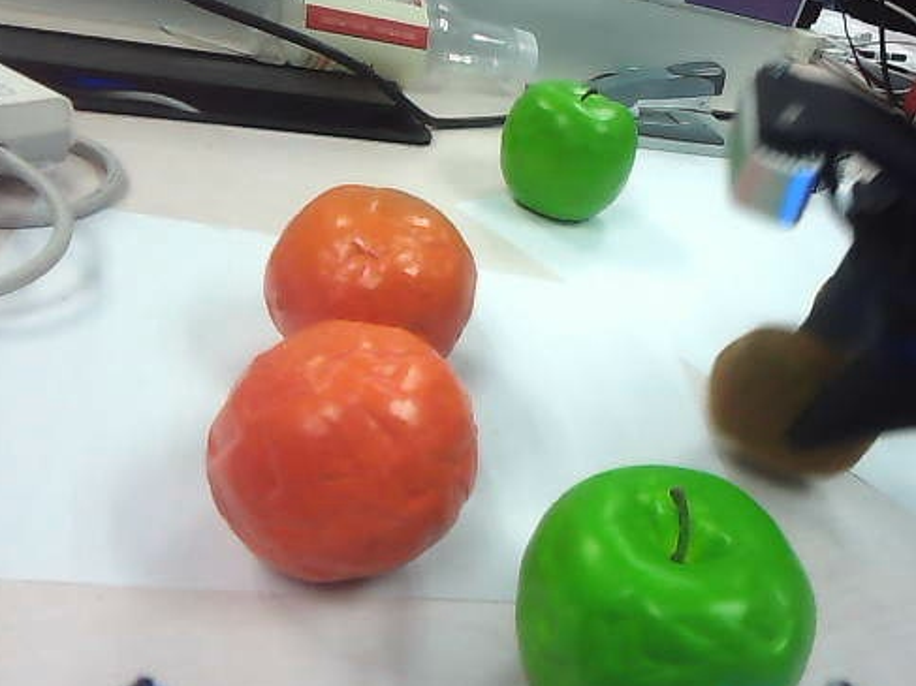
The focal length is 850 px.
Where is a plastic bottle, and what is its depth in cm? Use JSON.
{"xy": [399, 27], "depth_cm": 58.3}
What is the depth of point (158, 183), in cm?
42.5
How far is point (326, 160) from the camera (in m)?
0.495
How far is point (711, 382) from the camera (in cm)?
34.9
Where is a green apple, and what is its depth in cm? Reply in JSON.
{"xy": [664, 623], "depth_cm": 20.3}
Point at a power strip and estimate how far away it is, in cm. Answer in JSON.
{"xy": [4, 87], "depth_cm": 36.9}
